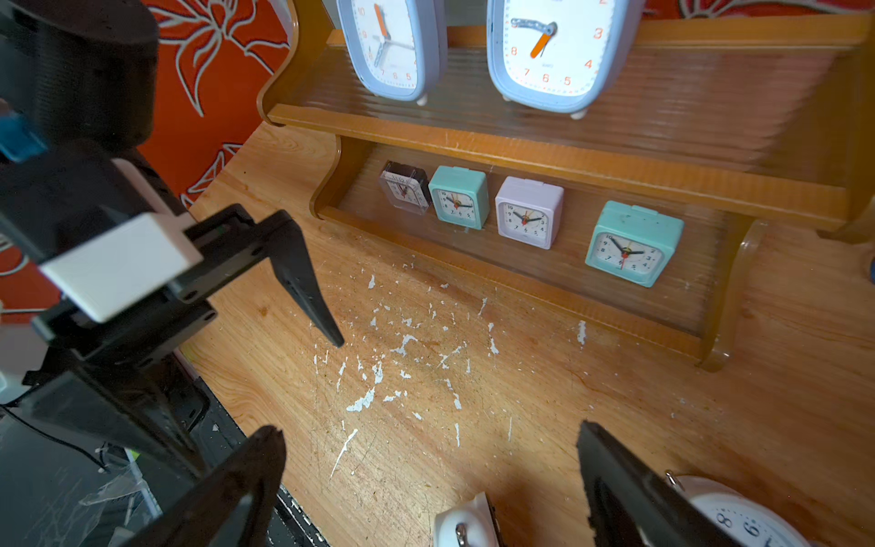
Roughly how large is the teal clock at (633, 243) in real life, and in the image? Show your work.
Actual span ≈ 6.6 cm
Endpoints: (621, 277), (646, 208)
Apparent span = √((646 − 621)² + (277 − 208)²) = 73 px
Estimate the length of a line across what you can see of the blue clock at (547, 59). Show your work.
Actual span ≈ 9.3 cm
Endpoints: (487, 59), (625, 59)
Apparent span = 625 − 487 = 138 px
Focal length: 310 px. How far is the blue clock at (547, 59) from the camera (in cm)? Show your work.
Distance = focal length × actual span ÷ apparent span = 310 × 9.3 ÷ 138 = 20.9 cm
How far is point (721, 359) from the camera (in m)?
0.239
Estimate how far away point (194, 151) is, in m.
0.649
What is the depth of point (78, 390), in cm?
14.1
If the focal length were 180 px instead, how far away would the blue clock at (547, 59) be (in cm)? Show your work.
Distance = focal length × actual span ÷ apparent span = 180 × 9.3 ÷ 138 = 12.1 cm
